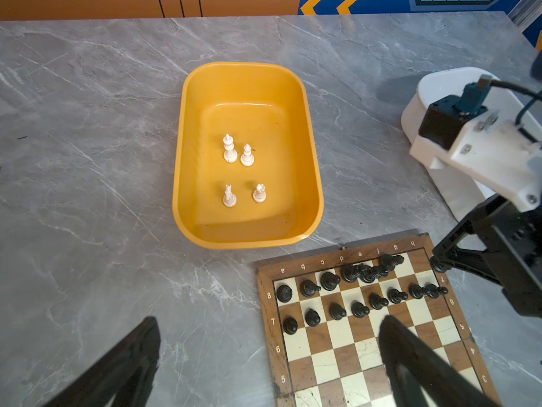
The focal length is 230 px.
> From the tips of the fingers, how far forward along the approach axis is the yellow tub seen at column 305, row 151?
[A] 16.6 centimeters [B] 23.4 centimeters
[B] 23.4 centimeters
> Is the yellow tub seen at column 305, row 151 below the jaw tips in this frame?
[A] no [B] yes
[A] no
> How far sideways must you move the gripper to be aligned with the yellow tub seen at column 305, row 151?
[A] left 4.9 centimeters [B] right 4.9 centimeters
[B] right 4.9 centimeters
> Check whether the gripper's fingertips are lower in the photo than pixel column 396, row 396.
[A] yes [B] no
[B] no
